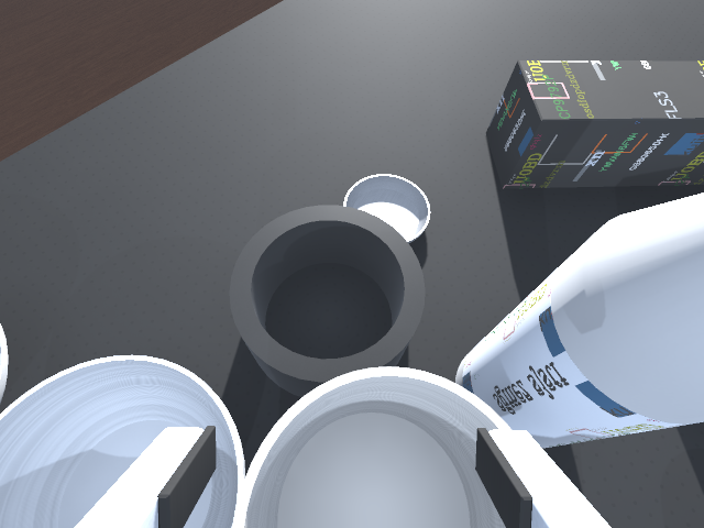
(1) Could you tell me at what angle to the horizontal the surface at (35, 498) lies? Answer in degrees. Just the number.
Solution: 50
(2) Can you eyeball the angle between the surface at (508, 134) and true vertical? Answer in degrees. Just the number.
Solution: 0
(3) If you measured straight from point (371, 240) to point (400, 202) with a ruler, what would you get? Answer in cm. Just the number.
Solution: 7.1
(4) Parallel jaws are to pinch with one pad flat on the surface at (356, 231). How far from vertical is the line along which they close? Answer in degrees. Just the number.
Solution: 89
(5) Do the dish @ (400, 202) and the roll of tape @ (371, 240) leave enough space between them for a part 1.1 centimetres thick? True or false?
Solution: False
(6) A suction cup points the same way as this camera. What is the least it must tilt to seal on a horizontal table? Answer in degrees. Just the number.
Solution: 29
